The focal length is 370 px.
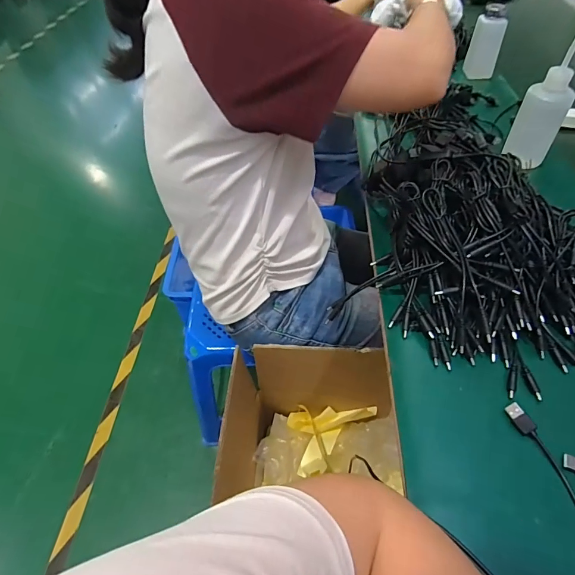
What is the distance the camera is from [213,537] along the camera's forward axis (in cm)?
15.3

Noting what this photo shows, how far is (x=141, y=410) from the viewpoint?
1.095 m

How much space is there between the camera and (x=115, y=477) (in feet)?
3.301

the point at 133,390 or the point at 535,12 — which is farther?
the point at 535,12

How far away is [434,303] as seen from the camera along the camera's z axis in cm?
41.4

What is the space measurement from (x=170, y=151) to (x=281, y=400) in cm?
55.3

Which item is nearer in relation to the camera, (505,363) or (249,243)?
(505,363)

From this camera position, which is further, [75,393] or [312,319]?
[75,393]

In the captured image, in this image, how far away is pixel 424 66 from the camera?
40.8cm

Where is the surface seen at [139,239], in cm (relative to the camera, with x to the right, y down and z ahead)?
(-98.6, -31.5, 256.4)

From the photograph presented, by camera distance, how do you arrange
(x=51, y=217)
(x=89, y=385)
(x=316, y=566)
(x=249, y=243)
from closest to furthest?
1. (x=316, y=566)
2. (x=249, y=243)
3. (x=51, y=217)
4. (x=89, y=385)

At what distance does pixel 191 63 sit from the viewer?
1.451 ft

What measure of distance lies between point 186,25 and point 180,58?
1.29 inches

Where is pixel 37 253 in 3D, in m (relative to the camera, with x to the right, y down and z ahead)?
(-1.322, -0.176, 2.046)

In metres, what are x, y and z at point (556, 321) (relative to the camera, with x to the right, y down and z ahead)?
(0.301, 0.038, 0.401)

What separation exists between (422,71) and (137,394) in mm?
1079

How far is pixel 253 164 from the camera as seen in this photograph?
514mm

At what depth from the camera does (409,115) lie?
69.5 centimetres

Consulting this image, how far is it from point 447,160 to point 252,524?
0.462m

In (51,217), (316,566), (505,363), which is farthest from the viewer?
(51,217)

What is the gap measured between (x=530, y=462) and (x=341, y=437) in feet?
1.671

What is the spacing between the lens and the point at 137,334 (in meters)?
1.285

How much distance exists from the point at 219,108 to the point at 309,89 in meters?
0.108
